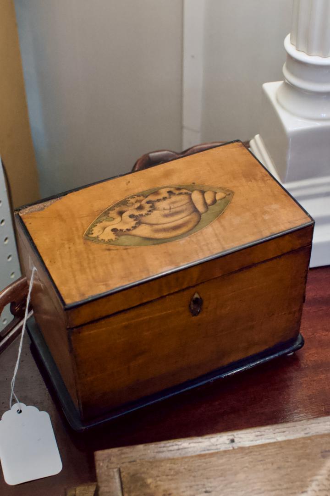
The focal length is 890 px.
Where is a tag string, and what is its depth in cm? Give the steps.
Pixel: (21, 340)
Endpoints: (10, 407), (34, 267)
Apparent size = √((34 - 10)² + (407 - 267)²) = 142 px
Physical size ≈ 10.0 cm
Depth = focal length · physical size / apparent size = 890 · 10.0 / 142 = 62.7 cm
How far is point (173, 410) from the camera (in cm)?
63.0
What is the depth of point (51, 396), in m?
0.642
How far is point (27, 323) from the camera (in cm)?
68.2
